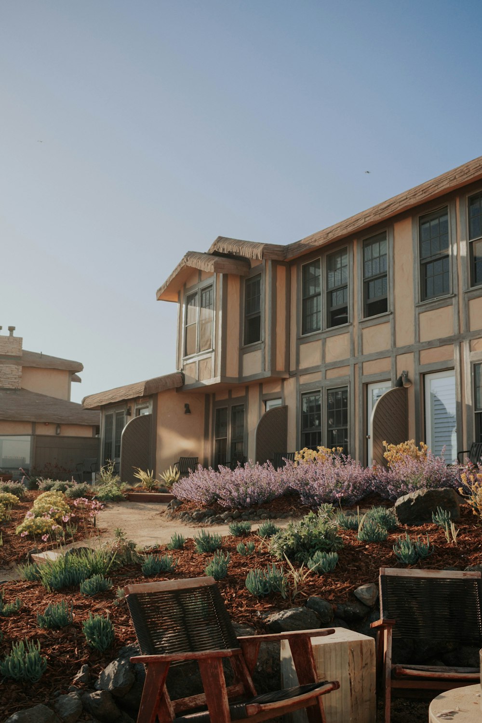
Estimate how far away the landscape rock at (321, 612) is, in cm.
538.3
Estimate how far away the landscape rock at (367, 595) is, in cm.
562.9
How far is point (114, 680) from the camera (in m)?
4.312
